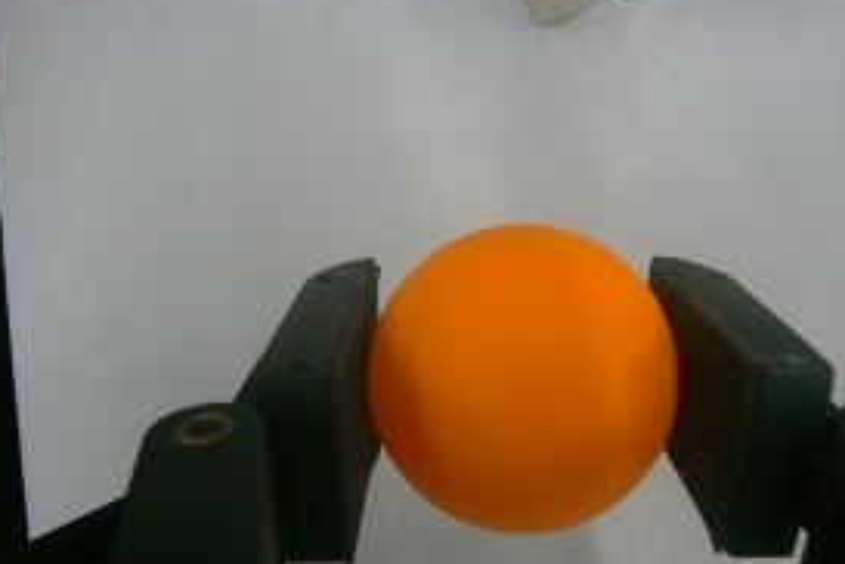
Query: Is the breadth of the orange ball seen at 524,351 smaller than 20 mm?
Result: No.
